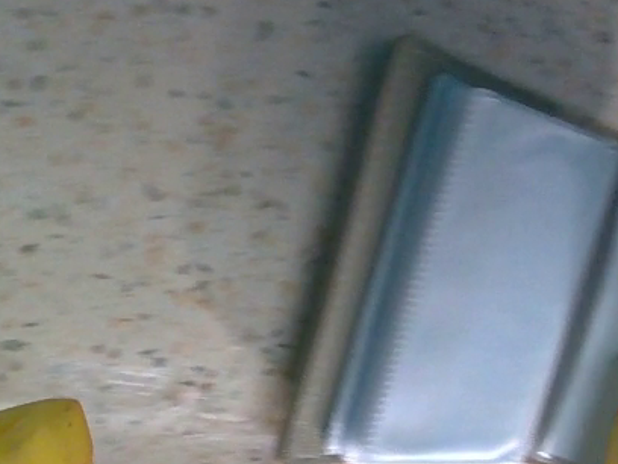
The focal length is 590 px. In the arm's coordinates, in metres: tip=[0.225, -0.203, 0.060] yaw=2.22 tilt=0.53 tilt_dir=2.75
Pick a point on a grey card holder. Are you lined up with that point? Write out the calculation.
Grey card holder: at (538, 273)
Where the gripper would land: (248, 325)
Offset right in the image ~ 0.075 m
Offset up in the image ~ 0.007 m
Image right, in the arm's axes = (cos(yaw), sin(yaw)) = (cos(2.22), sin(2.22)) = (-0.605, 0.797)
Image up, in the arm's axes = (-sin(yaw), cos(yaw)) = (-0.797, -0.605)
Move = offset right * image right + offset up * image up = 0.075 * (-0.605, 0.797) + 0.007 * (-0.797, -0.605) = (-0.051, 0.056) m
New position = tip + move = (0.225, -0.203) + (-0.051, 0.056) = (0.174, -0.147) m
Length of the move = sqrt((-0.051)**2 + 0.056**2) = 0.076 m
Lined up (within 0.02 m)? 0.076 >= 0.02, so no
